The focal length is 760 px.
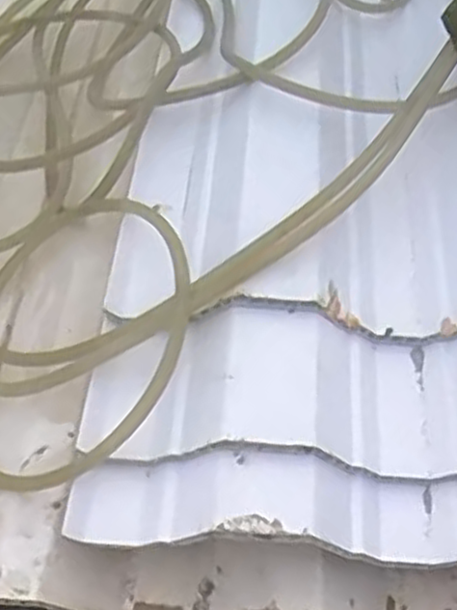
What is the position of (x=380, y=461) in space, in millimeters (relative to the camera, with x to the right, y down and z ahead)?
(90, 92, 443)

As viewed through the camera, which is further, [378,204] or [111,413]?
[378,204]

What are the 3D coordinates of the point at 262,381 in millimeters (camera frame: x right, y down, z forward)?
(20, 45, 442)

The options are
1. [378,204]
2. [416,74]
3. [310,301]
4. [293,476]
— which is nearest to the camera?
[293,476]

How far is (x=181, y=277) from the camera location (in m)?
0.47

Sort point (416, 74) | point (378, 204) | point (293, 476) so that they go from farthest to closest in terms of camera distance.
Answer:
point (416, 74)
point (378, 204)
point (293, 476)

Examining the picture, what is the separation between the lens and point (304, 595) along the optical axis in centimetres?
42.3

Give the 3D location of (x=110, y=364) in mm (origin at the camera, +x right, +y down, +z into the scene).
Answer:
(-71, 36, 467)

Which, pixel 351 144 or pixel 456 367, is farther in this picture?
pixel 351 144

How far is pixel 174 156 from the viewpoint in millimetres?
586

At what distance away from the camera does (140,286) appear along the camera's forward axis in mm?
495

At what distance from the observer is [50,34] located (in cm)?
70.5

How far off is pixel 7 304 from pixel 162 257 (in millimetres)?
152

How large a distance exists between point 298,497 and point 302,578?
5.4 cm

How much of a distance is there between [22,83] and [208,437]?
1.345ft

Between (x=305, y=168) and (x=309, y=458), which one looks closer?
(x=309, y=458)

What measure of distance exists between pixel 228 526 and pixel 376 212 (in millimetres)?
253

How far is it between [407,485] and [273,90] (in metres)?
0.31

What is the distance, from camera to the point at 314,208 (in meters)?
0.50

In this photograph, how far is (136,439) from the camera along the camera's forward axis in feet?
1.47

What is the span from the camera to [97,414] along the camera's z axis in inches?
17.96

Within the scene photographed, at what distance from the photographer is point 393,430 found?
460 mm

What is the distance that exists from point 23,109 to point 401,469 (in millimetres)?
458
